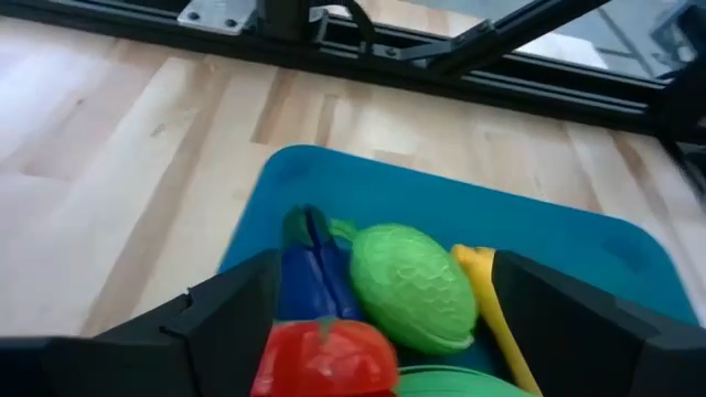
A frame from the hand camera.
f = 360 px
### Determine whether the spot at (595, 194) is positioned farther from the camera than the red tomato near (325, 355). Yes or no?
yes

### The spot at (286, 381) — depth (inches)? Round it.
5 in, roughly.

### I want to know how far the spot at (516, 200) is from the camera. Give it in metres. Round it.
0.17 m or so.

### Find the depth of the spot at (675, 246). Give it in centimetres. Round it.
Estimated at 26 cm.

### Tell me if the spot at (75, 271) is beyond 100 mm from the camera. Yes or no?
yes

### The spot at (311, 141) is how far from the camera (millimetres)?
It's 265 mm away.

